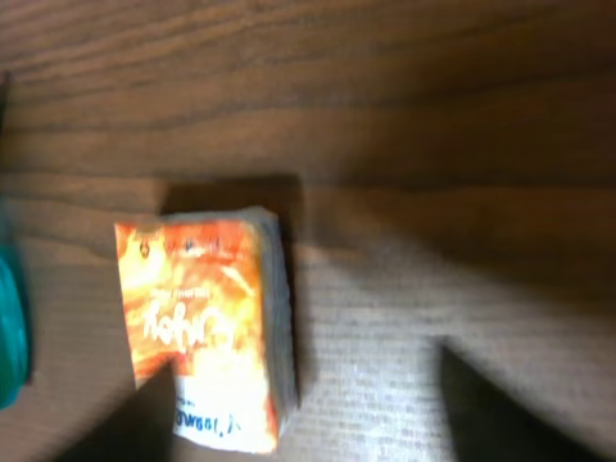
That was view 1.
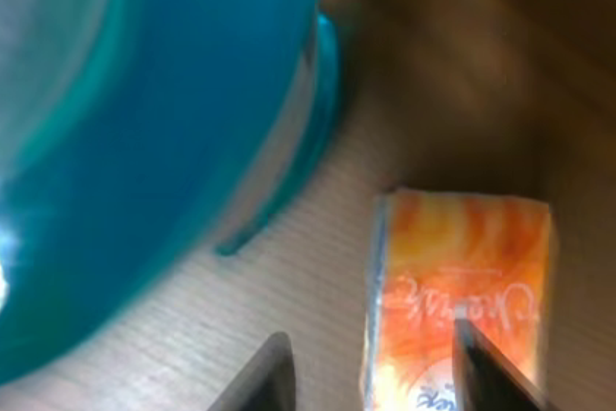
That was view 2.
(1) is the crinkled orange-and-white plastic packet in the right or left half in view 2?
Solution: right
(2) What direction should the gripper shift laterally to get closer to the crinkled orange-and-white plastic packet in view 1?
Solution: left
